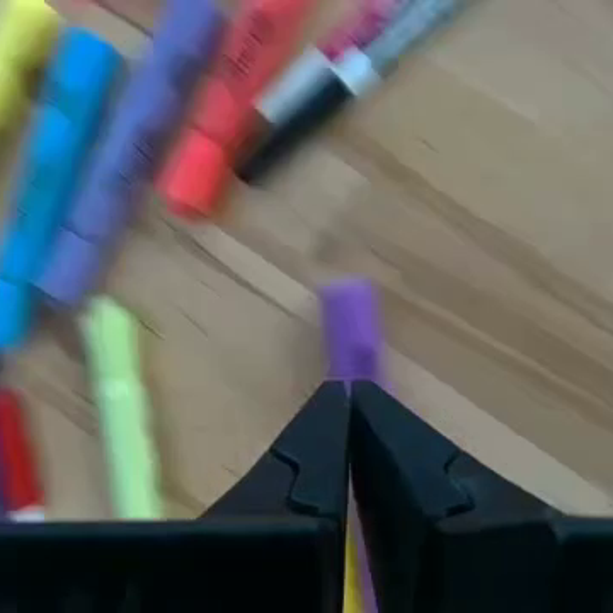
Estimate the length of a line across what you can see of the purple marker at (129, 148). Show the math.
Real size ≈ 1.9 cm
Edge pixels: (107, 137), (157, 162)
Apparent size = sqrt((157 - 107)^2 + (162 - 137)^2) = 56 px
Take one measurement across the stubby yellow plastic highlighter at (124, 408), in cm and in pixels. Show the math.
Real size ≈ 1.6 cm
Edge pixels: (101, 413), (147, 405)
Apparent size = sqrt((147 - 101)^2 + (413 - 405)^2) = 47 px
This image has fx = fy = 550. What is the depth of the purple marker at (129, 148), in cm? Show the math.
Distance = focal length * real size / apparent size = 550 * 1.9 / 56 = 18.7 cm
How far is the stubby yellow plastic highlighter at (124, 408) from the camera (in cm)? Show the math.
Distance = focal length * real size / apparent size = 550 * 1.6 / 47 = 18.7 cm
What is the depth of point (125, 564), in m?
0.036
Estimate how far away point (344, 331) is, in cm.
18.8
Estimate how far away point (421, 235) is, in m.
0.189
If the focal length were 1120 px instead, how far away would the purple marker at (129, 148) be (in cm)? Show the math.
Distance = focal length * real size / apparent size = 1120 * 1.9 / 56 = 38.0 cm
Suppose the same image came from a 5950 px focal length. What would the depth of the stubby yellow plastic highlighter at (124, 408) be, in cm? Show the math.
Distance = focal length * real size / apparent size = 5950 * 1.6 / 47 = 202.6 cm
